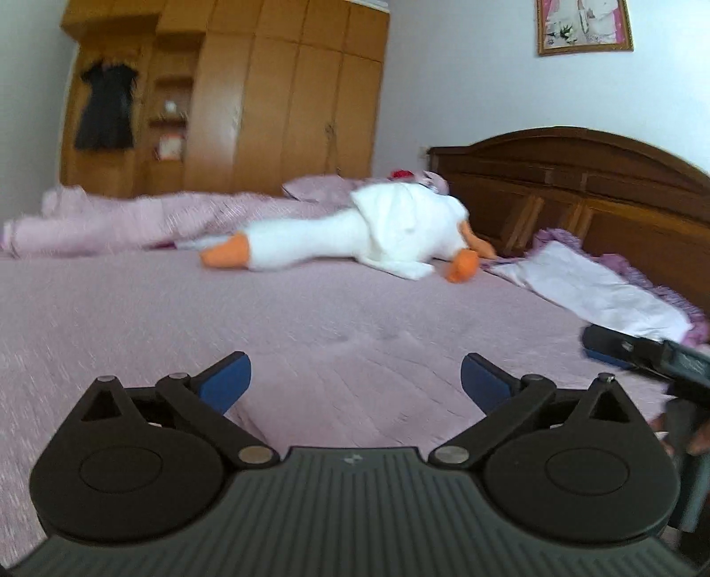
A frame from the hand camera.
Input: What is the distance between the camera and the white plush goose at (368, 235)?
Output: about 90.8 cm
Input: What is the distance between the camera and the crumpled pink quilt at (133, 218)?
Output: about 77.7 cm
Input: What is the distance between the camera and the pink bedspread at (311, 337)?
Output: about 47.6 cm
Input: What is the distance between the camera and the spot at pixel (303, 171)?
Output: about 274.1 cm
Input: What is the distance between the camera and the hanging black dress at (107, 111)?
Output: about 218.1 cm
